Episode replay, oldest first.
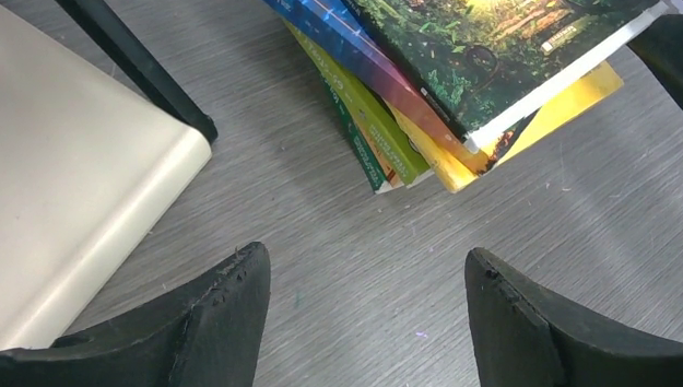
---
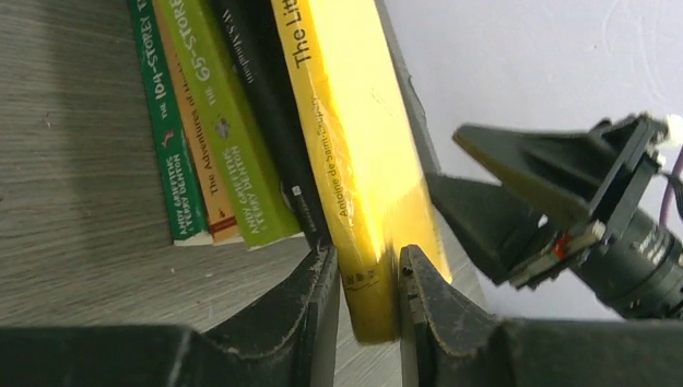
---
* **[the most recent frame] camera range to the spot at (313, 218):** 20 centimeters
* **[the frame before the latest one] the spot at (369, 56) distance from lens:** 24 centimeters
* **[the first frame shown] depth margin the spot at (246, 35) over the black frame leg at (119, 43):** 10 centimeters
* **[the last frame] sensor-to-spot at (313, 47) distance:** 14 centimeters
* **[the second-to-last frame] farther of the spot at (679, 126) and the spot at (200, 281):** The spot at (679, 126)
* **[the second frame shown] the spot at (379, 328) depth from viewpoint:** 13 centimeters
